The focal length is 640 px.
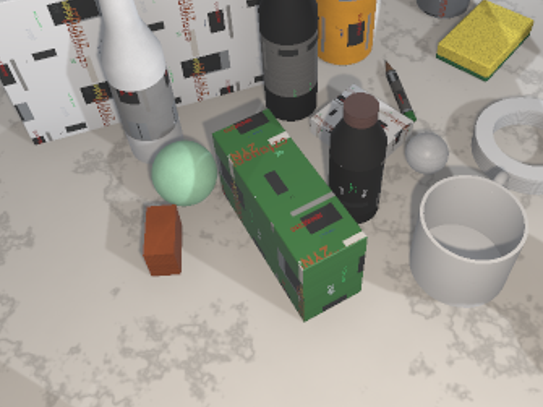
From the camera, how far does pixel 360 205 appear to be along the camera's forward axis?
614 millimetres

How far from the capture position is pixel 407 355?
1.862 feet

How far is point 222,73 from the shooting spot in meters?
0.722

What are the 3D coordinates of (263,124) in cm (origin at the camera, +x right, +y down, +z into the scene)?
(-0.8, -7.4, 59.4)

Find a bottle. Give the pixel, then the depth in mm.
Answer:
(359, 156), 555 mm

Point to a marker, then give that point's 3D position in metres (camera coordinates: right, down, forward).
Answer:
[399, 93], at (0.144, -0.125, 0.721)

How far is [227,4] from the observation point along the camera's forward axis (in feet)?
2.115

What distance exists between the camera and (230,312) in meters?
0.597

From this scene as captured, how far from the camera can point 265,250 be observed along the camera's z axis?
0.605m

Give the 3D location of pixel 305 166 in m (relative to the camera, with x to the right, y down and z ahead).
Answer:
(0.030, -0.033, 0.564)

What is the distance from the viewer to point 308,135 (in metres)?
0.709

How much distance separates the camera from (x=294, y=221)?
20.98 inches

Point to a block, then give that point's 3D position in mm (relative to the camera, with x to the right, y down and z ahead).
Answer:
(162, 240), at (-101, 34, 595)
